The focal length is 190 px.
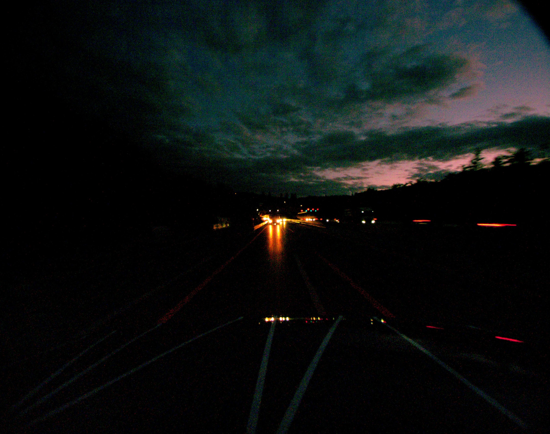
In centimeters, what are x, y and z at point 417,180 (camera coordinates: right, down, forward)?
(4638, -1273, 6318)

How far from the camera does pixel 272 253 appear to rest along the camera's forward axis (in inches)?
358

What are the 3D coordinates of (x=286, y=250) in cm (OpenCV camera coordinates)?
(54, 160, 983)

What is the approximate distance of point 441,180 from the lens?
57.2m

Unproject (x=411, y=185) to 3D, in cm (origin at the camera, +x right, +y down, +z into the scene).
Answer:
(4813, -1210, 6888)

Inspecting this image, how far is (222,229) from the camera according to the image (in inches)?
1201

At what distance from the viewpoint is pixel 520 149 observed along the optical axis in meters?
36.9

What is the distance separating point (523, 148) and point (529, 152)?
3861 mm

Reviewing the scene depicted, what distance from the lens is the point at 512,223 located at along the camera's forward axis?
57.5 ft

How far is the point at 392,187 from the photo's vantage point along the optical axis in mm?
72098

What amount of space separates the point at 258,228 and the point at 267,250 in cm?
1946

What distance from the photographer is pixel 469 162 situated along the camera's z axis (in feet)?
152

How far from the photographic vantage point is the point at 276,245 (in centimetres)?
1182

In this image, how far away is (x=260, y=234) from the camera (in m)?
18.9

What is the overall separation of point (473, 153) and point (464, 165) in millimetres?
3725
